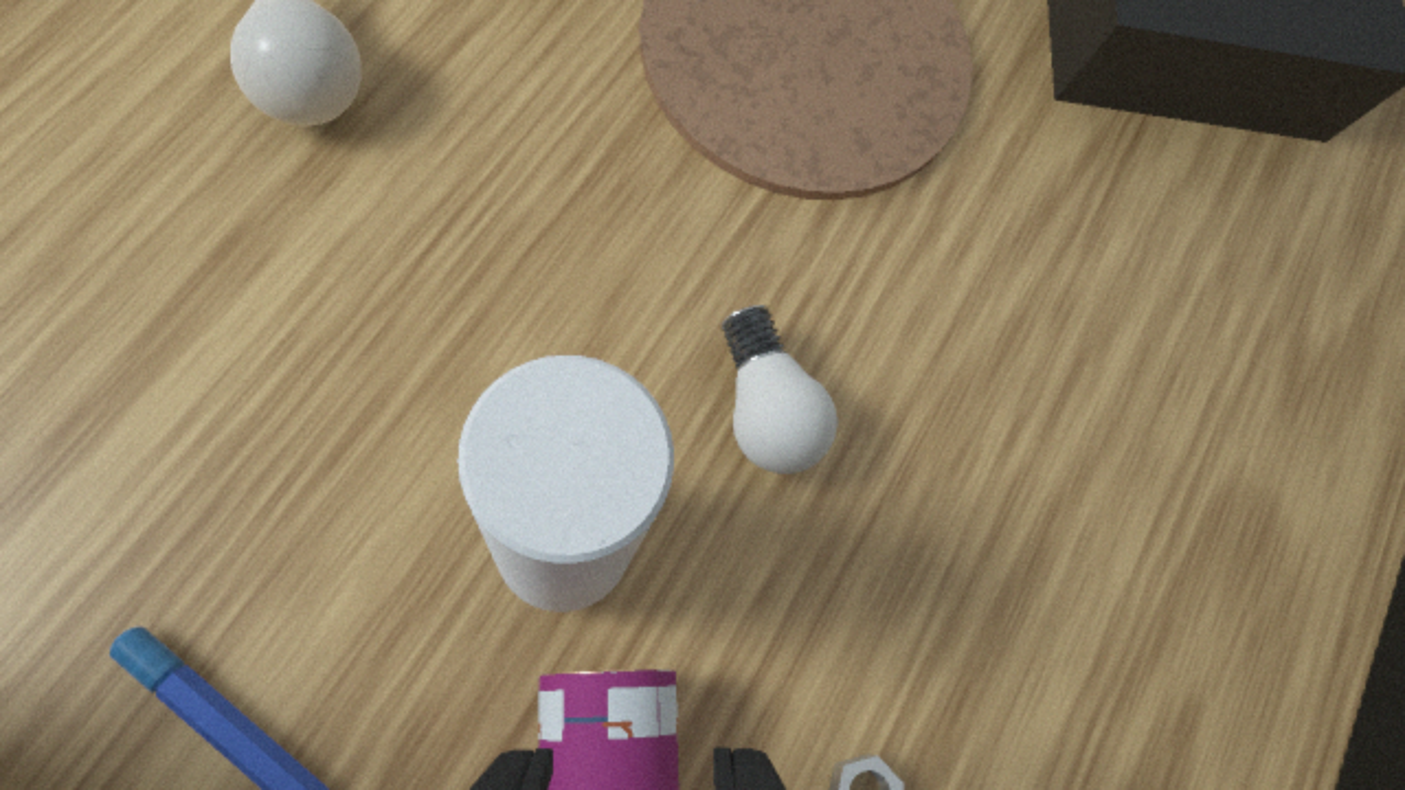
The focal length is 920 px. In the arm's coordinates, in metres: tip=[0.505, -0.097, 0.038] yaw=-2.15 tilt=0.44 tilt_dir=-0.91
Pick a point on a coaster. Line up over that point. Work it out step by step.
Coaster: at (811, 88)
Going straight down, the gripper lands at: (619, 747)
Error right in the image ≈ 0.047 m
Error up in the image ≈ 0.156 m
Image right, in the arm's axes = (cos(yaw), sin(yaw)) = (cos(-2.15), sin(-2.15)) = (-0.547, -0.837)
Image up, in the arm's axes = (-sin(yaw), cos(yaw)) = (0.837, -0.547)
Move = error right * image right + error up * image up = 0.047 * (-0.547, -0.837) + 0.156 * (0.837, -0.547) = (0.105, -0.125) m
New position = tip + move = (0.505, -0.097) + (0.105, -0.125) = (0.610, -0.222) m
Distance to move = sqrt(0.105^2 + (-0.125)^2) = 0.163 m
Already lined up (within 0.02 m)? 0.163 >= 0.02, so no
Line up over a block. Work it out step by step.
Block: at (1232, 60)
Going straight down, the gripper lands at: (619, 747)
Error right in the image ≈ 0.152 m
Error up in the image ≈ 0.160 m
Image right, in the arm's axes = (cos(yaw), sin(yaw)) = (cos(-2.15), sin(-2.15)) = (-0.547, -0.837)
Image up, in the arm's axes = (-sin(yaw), cos(yaw)) = (0.837, -0.547)
Move = error right * image right + error up * image up = 0.152 * (-0.547, -0.837) + 0.160 * (0.837, -0.547) = (0.051, -0.215) m
New position = tip + move = (0.505, -0.097) + (0.051, -0.215) = (0.556, -0.312) m
Distance to move = sqrt(0.051^2 + (-0.215)^2) = 0.221 m
Already lined up (within 0.02 m)? 0.221 >= 0.02, so no
